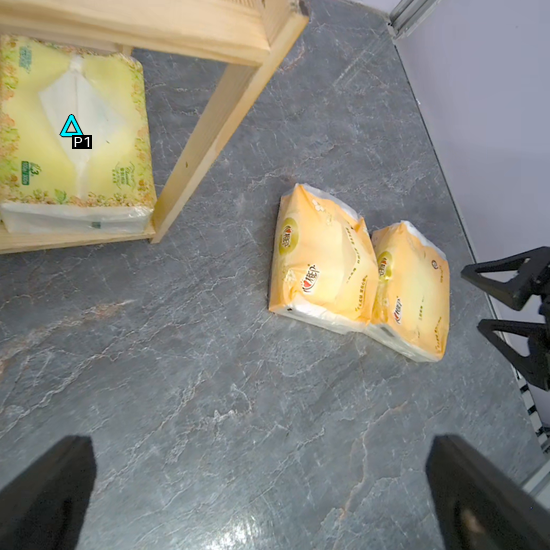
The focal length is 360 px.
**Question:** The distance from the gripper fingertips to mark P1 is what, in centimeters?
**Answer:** 22.8 centimeters

